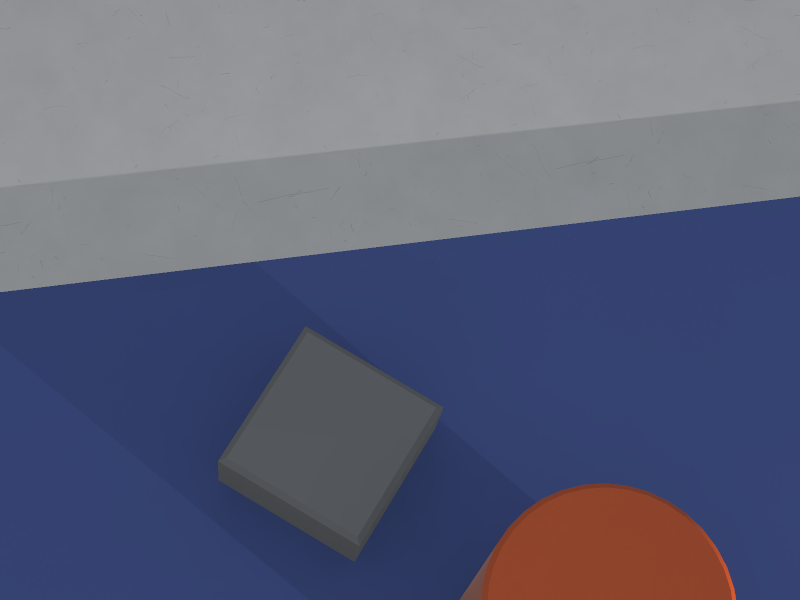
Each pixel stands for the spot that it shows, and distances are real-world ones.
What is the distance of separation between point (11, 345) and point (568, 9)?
183.8cm

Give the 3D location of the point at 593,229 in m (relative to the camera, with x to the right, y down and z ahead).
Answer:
(0.045, -0.016, 0.412)

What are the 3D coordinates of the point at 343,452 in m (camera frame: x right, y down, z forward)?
(-0.012, 0.032, 0.370)

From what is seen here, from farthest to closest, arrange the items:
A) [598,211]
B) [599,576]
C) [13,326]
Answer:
[598,211] → [13,326] → [599,576]

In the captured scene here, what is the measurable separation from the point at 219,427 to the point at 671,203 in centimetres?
174.9

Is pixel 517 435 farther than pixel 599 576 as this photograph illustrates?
Yes

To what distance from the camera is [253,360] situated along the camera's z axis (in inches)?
15.54

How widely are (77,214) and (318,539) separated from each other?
168.8 centimetres

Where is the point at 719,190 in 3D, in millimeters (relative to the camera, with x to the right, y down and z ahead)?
(377, -129, 2106)

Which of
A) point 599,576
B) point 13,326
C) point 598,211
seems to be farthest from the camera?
point 598,211

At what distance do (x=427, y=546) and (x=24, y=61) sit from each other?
1787 mm

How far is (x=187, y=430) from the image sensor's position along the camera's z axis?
38.8 cm

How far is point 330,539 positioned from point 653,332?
8.9 cm

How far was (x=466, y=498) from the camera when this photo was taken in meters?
0.388

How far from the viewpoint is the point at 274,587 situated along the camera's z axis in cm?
37.8

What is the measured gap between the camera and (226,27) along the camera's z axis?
6.959ft

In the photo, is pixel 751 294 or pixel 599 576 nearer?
pixel 599 576

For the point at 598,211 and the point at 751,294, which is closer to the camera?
the point at 751,294

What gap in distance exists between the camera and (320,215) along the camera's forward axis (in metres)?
2.051

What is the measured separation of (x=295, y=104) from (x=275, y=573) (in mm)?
1742

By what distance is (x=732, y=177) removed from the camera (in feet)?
6.932

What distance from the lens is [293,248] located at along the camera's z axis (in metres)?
2.035

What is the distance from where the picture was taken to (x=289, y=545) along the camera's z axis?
38.2 centimetres
